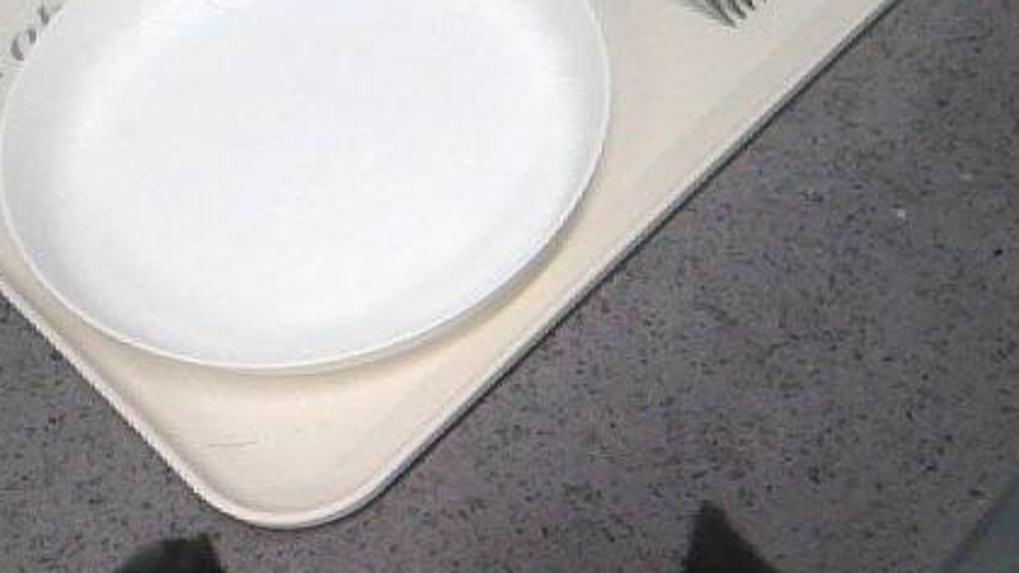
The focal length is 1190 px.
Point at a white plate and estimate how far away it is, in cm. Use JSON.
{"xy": [309, 125], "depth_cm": 37.2}
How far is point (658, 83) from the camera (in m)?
0.37
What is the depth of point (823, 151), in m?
0.35
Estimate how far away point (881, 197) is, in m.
0.34
